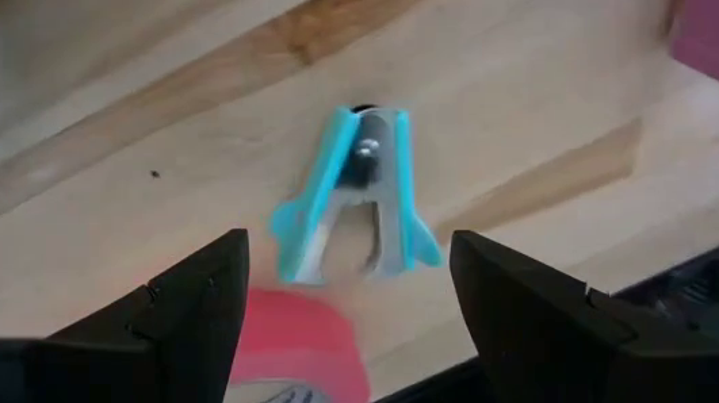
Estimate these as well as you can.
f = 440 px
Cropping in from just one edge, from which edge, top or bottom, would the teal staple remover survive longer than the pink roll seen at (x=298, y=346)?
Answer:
bottom
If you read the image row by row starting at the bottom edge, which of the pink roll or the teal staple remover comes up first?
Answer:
the pink roll
